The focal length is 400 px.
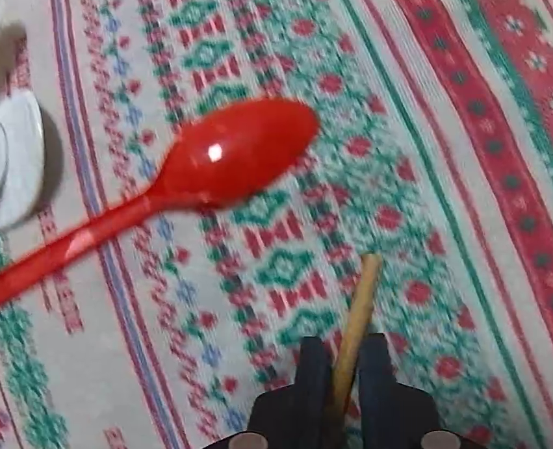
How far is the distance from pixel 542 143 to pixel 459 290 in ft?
0.17

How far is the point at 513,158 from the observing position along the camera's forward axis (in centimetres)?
11.6

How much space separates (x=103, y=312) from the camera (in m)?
0.12

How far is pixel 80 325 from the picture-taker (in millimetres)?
126

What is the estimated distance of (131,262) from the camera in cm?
12.6

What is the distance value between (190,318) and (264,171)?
0.148ft

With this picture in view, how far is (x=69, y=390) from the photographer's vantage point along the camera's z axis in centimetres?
12.3

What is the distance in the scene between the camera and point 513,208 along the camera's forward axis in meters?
0.11

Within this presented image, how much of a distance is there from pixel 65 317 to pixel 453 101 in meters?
0.13

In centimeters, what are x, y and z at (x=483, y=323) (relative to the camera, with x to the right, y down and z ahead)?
(5.5, 2.7, 11.0)

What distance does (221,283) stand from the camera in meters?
0.12

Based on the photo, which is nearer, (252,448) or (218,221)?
(252,448)

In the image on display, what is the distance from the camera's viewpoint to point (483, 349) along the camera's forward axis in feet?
0.36

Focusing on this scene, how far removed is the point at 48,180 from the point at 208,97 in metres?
0.06

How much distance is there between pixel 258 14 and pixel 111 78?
0.169ft

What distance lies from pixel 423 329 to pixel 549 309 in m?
0.04

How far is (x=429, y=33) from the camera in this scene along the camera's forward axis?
0.12 meters

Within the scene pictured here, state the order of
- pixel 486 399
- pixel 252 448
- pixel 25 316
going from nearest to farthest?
pixel 252 448 < pixel 486 399 < pixel 25 316

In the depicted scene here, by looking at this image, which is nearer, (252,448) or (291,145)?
(252,448)

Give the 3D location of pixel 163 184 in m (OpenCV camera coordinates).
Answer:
(-0.032, -0.011, 0.126)

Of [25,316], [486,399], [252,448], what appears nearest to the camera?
[252,448]

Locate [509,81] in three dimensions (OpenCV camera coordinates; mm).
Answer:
(70, -44, 119)

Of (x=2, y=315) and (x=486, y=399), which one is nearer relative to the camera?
(x=486, y=399)
